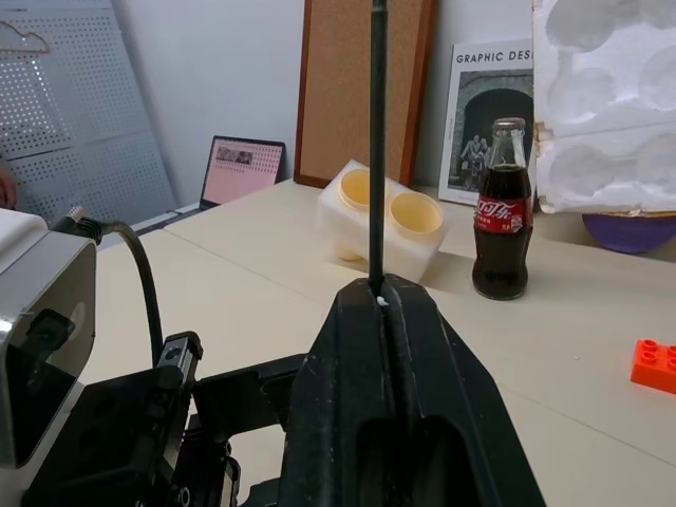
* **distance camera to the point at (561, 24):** 459 mm.
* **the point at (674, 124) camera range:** 407 mm.
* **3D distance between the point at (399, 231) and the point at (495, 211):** 99 mm.
